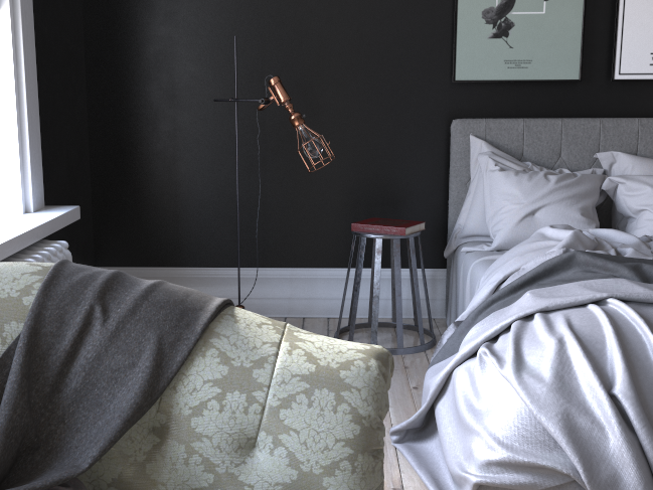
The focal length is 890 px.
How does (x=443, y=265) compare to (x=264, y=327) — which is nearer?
(x=264, y=327)

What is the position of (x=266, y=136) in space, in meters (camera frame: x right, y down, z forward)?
(-0.39, -0.70, 5.73)

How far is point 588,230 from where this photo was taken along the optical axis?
472 cm

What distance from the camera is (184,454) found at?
176 centimetres

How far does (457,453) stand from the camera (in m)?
3.32

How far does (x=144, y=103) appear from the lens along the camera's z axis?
5.70m

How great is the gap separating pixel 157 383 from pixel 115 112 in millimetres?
4244

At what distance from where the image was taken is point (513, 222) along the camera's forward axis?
5.03 m

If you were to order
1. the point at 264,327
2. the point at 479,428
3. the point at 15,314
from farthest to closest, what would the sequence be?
the point at 479,428, the point at 264,327, the point at 15,314

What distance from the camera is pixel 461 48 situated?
18.3ft

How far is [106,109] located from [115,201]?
23.6 inches

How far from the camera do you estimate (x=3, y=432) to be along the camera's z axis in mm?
1590

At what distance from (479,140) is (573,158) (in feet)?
1.95

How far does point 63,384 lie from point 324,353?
1.75ft

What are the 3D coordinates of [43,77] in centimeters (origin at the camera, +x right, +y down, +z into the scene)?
(-155, -91, 483)

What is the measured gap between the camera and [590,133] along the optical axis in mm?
5565

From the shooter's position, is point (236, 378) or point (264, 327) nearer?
point (236, 378)

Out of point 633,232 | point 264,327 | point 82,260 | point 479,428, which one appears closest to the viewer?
point 264,327

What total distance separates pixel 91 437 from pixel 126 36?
14.3 ft

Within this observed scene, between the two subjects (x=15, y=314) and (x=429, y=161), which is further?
(x=429, y=161)

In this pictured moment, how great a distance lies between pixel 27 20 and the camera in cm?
417

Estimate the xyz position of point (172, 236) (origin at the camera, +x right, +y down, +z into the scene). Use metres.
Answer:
(-1.02, -0.05, 5.85)

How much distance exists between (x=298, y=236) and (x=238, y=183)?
0.52 m
